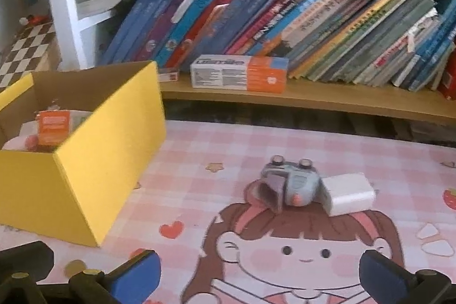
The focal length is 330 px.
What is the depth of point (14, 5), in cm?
63.8
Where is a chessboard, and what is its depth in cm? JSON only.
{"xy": [32, 51], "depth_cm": 47.7}
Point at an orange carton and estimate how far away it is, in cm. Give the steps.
Pixel: (211, 71)
Opposite edges: (190, 70), (286, 75)
Apparent span = sqrt((286 - 190)^2 + (75 - 70)^2) = 96 px
Real span ≈ 14.7 cm
Distance = focal length * real span / apparent span = 330 * 14.7 / 96 = 50.5 cm
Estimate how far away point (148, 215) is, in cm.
34.5
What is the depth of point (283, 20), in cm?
46.6
